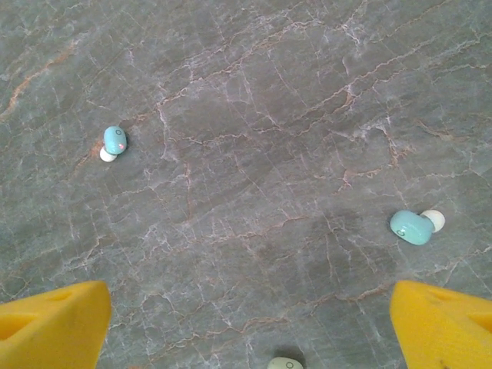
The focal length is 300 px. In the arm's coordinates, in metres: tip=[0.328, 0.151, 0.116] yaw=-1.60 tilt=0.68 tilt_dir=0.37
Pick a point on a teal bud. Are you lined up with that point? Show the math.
Teal bud: at (411, 227)
Going straight down, the gripper lands at: (297, 263)
Error right in the image ≈ 0.064 m
Error up in the image ≈ 0.022 m
Image right, in the arm's axes = (cos(yaw), sin(yaw)) = (cos(-1.60), sin(-1.60)) = (-0.029, -1.000)
Image up, in the arm's axes = (-sin(yaw), cos(yaw)) = (1.000, -0.029)
Move = error right * image right + error up * image up = 0.064 * (-0.029, -1.000) + 0.022 * (1.000, -0.029) = (0.020, -0.065) m
Target = tip + move = (0.328, 0.151) + (0.020, -0.065) = (0.348, 0.086) m
Length of the move = sqrt(0.020^2 + (-0.065)^2) = 0.068 m
Lined up (within 0.02 m)? 0.068 >= 0.02, so no
